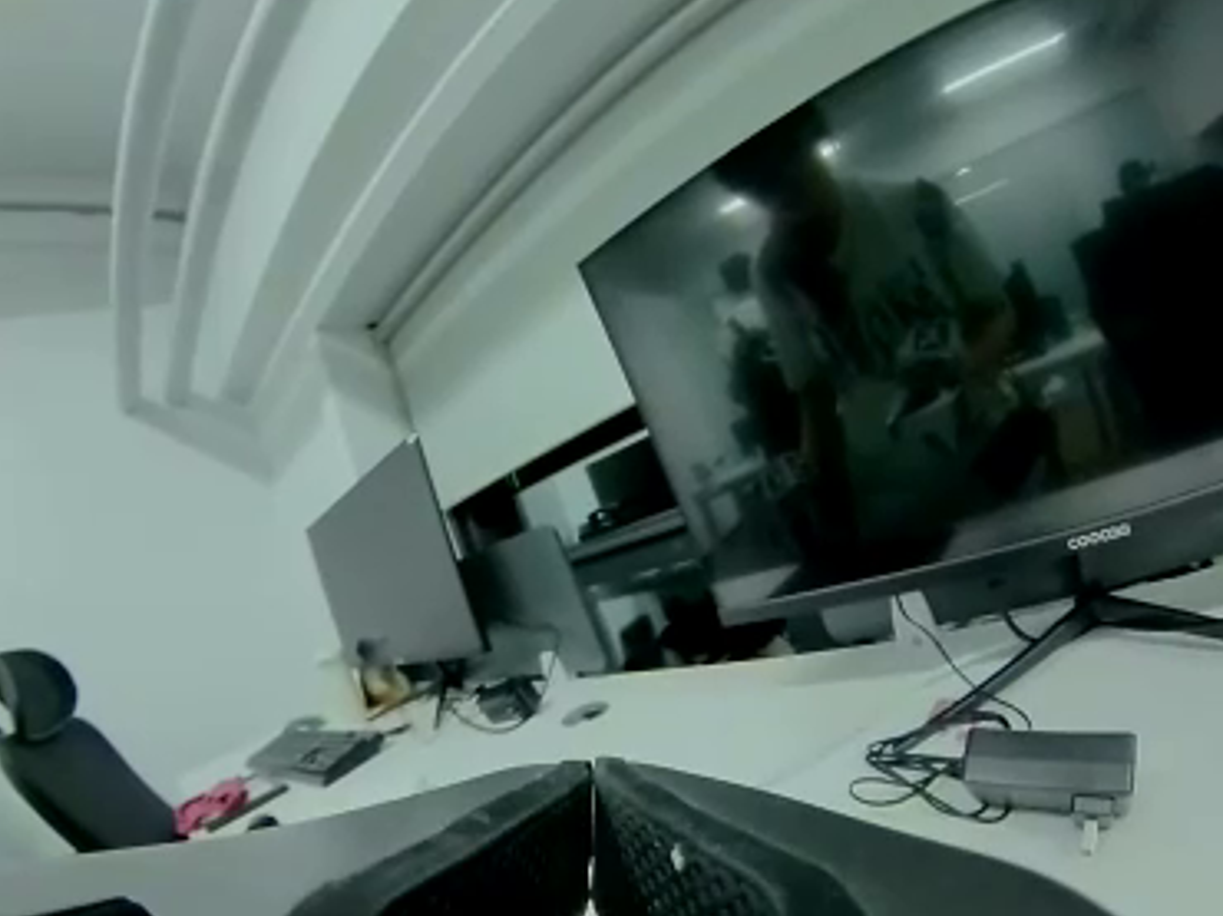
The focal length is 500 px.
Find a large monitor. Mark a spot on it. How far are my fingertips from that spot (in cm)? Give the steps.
Where the fingertips would meet: pixel (560, 762), depth ≈ 10.7 cm
Large monitor: pixel (381, 547), depth ≈ 88.0 cm
Forward = object depth - fingertip depth = 88.0 - 10.7 = 77.3 cm
Right of the fingertips ≈ -38.0 cm
Down from the fingertips ≈ -1.8 cm
Straight-line distance = √(forward² + right² + down²) = √(77.3² + (-38.0)² + (-1.8)²) = 86.2 cm
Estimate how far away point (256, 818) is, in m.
0.596
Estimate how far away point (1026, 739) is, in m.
0.194
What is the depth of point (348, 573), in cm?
101.0
